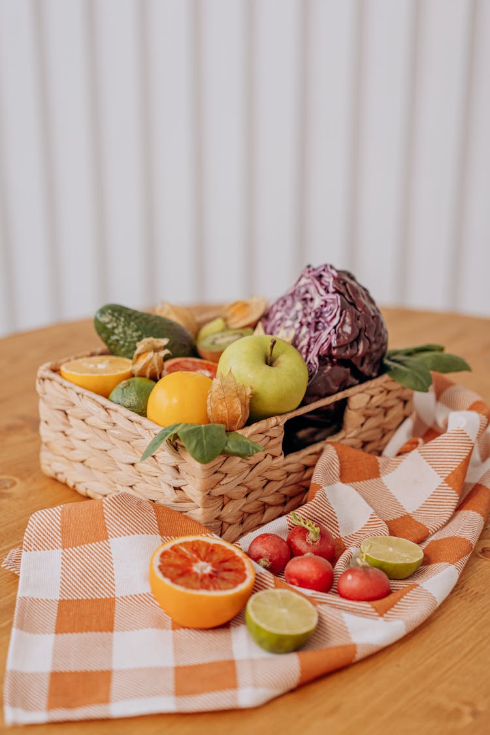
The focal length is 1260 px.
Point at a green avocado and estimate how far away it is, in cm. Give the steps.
Position in the image: (139, 328)
Opposite edges: (93, 321), (193, 342)
Apparent size = √((193 − 93)² + (342 − 321)²) = 102 px
True size ≈ 9.4 cm
Distance from the camera = focal length × true size / apparent size = 1260 × 9.4 / 102 = 116.1 cm
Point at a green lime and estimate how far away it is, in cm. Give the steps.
Position in the image: (279, 619)
Opposite edges: (245, 611), (315, 628)
Apparent size = √((315 − 245)² + (628 − 611)²) = 72 px
True size ≈ 4.9 cm
Distance from the camera = focal length × true size / apparent size = 1260 × 4.9 / 72 = 85.8 cm
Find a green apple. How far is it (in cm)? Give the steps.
Position in the image: (266, 374)
Opposite edges: (234, 342), (299, 404)
Apparent size = √((299 − 234)² + (404 − 342)²) = 90 px
True size ≈ 7.4 cm
Distance from the camera = focal length × true size / apparent size = 1260 × 7.4 / 90 = 103.6 cm
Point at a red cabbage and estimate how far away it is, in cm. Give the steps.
Position in the image: (330, 328)
Opposite edges: (302, 270), (359, 382)
Apparent size = √((359 − 302)² + (382 − 270)²) = 126 px
True size ≈ 11.1 cm
Distance from the camera = focal length × true size / apparent size = 1260 × 11.1 / 126 = 111.0 cm
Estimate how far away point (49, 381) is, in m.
1.095
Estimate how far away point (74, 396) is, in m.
1.064
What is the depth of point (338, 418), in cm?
112.4
